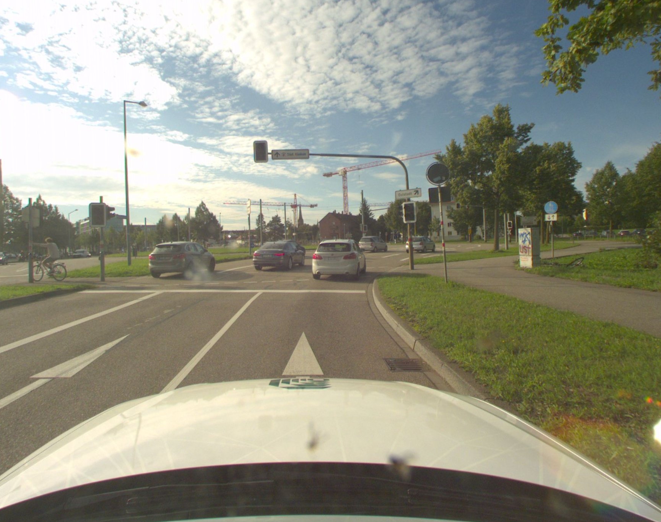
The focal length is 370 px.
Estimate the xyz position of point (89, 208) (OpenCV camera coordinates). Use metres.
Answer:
(-9.74, -2.09, 13.87)

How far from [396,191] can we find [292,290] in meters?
8.83

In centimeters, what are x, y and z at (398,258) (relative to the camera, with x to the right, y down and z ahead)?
(451, -20, 2606)

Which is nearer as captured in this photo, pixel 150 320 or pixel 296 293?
pixel 150 320

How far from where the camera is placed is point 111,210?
1435 centimetres

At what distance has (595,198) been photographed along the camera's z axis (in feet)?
164

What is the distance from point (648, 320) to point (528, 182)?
19.8 meters

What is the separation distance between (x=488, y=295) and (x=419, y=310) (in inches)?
87.9

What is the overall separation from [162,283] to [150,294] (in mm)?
3170

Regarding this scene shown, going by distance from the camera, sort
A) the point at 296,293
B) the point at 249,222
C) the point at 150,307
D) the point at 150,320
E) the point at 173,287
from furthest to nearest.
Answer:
the point at 249,222 → the point at 173,287 → the point at 296,293 → the point at 150,307 → the point at 150,320

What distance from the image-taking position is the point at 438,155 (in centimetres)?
2716

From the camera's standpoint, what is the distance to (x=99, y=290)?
11487 millimetres

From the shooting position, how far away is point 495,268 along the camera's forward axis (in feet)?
51.8

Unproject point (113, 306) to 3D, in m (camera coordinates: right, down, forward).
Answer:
(-5.23, 1.09, 8.46)

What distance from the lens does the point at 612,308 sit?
23.0 ft

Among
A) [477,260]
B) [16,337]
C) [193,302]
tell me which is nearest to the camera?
[16,337]

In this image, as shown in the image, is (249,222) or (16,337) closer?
(16,337)

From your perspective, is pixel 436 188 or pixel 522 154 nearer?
pixel 436 188

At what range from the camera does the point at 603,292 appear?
867cm

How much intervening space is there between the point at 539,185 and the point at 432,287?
16642 mm

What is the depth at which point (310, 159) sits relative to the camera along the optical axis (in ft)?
56.5

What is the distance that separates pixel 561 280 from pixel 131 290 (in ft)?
42.7

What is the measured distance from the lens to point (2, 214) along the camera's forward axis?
5587cm
